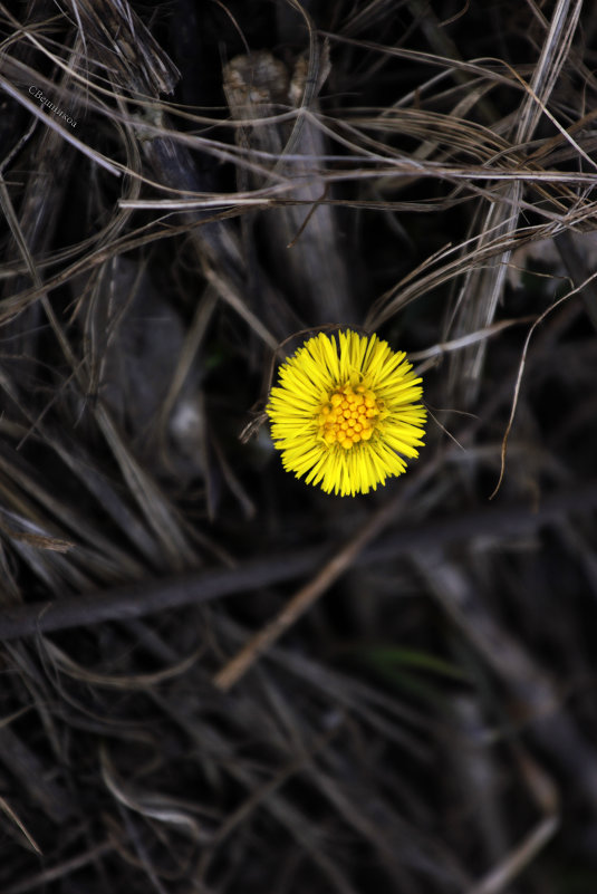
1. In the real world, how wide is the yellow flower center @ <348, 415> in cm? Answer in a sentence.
A grasp on the yellow flower center @ <348, 415> requires a jaw opening of about 1 cm.
